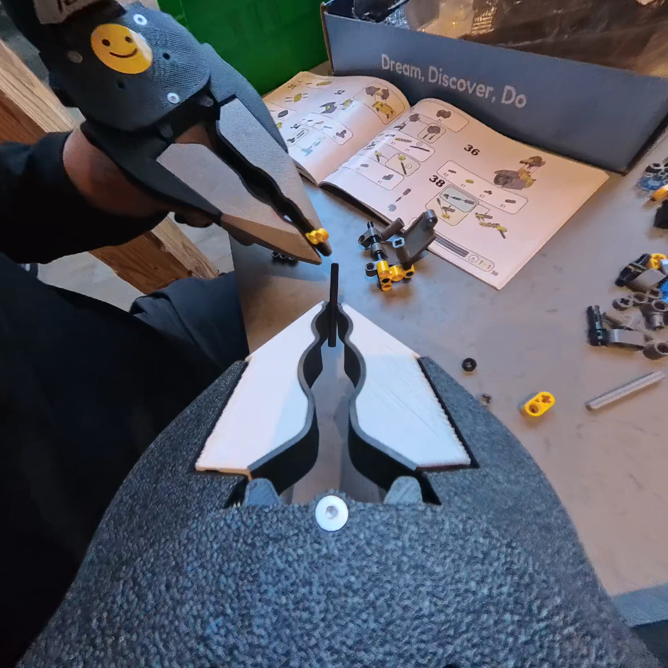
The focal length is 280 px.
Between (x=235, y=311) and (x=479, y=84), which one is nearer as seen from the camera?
(x=479, y=84)

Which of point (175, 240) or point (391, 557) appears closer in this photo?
point (391, 557)

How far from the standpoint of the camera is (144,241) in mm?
810

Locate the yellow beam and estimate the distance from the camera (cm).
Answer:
(316, 235), 16.8 cm

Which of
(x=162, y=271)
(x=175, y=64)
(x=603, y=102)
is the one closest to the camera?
(x=175, y=64)

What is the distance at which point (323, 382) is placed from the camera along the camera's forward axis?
0.591ft

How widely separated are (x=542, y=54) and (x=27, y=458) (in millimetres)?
413

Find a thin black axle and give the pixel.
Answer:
(333,285)

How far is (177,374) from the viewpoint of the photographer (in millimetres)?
277

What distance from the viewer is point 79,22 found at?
0.134m

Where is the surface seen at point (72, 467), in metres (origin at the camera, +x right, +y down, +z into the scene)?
(-0.163, 0.083, 0.175)

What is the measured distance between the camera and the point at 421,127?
24.4 centimetres

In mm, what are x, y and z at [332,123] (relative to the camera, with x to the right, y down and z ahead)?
(-2, -203, 271)

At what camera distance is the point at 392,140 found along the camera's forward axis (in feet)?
0.805

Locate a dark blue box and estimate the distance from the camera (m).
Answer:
[506, 97], 0.218 m

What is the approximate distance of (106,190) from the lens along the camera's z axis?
0.646ft

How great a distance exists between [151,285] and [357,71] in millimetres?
905

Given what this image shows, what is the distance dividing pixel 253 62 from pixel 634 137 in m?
0.378

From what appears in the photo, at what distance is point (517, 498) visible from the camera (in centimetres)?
5.8
